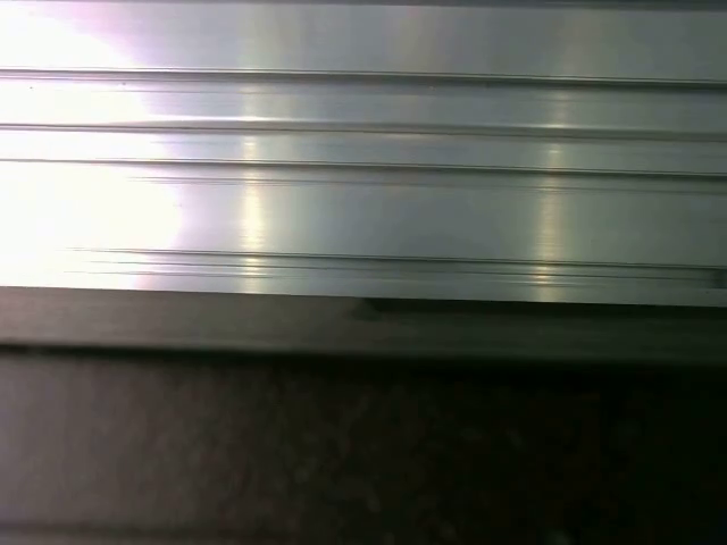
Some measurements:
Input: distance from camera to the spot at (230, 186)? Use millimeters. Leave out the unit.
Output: 215
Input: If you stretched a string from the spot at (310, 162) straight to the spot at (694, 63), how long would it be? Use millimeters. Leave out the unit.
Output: 172
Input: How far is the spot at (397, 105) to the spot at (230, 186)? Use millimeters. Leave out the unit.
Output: 87
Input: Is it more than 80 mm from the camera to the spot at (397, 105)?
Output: Yes.
